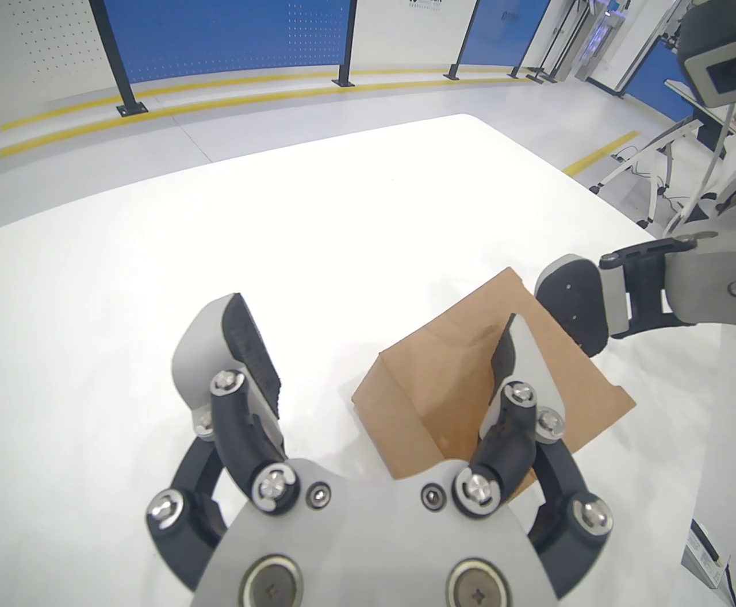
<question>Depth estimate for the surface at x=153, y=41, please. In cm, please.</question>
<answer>~132.2 cm</answer>
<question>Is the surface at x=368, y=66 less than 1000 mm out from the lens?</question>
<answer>nope</answer>
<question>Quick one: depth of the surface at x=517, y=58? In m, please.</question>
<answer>~3.238 m</answer>
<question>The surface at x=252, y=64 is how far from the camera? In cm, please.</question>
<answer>~172.1 cm</answer>
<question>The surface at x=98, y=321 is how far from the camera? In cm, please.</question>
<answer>~20.2 cm</answer>
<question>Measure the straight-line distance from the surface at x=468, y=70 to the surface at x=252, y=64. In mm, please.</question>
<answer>~2587 mm</answer>
